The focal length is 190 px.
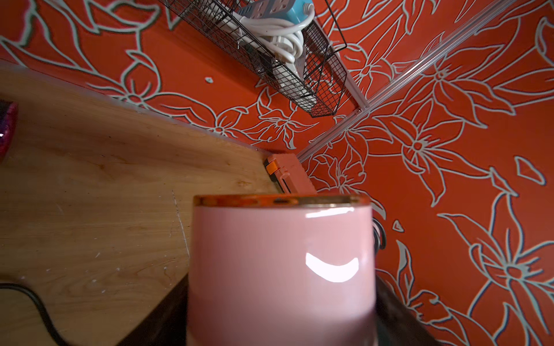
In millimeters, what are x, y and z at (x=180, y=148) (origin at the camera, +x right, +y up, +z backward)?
(-248, 44, -480)

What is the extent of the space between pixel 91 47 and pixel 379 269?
97.9 cm

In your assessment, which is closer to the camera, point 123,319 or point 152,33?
point 123,319

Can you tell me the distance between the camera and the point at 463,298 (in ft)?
1.90

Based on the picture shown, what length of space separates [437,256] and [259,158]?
66.9cm

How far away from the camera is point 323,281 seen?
6.0 centimetres

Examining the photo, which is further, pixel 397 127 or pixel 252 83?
pixel 397 127

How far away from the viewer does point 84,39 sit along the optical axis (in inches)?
13.40

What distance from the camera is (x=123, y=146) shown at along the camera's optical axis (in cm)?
38.2

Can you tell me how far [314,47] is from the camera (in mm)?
491

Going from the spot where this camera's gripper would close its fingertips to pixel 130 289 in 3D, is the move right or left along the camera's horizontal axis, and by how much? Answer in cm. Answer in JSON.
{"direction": "left", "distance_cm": 21.9}

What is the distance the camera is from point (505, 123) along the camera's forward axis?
57.6cm

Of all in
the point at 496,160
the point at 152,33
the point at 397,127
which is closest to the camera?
the point at 152,33

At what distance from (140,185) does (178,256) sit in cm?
14.5

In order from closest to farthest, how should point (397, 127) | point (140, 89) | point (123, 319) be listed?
point (123, 319) < point (140, 89) < point (397, 127)

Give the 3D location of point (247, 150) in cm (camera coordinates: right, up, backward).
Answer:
(-11.7, 5.6, -69.6)

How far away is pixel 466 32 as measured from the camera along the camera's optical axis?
0.66m

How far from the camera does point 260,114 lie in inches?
25.59

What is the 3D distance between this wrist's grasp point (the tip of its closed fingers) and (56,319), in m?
0.31

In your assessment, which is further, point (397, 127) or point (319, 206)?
point (397, 127)

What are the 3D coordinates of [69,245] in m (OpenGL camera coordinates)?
(-0.284, -0.098, -0.260)

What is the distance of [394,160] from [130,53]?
0.84m

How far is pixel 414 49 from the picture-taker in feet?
2.15

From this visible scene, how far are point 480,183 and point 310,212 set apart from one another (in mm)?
803

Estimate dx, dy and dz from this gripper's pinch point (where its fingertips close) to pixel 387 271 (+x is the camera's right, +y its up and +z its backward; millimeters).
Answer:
(390, -305, -609)

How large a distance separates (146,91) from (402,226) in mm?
871

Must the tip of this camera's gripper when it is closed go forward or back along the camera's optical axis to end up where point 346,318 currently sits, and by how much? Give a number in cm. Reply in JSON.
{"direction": "back", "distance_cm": 3.3}
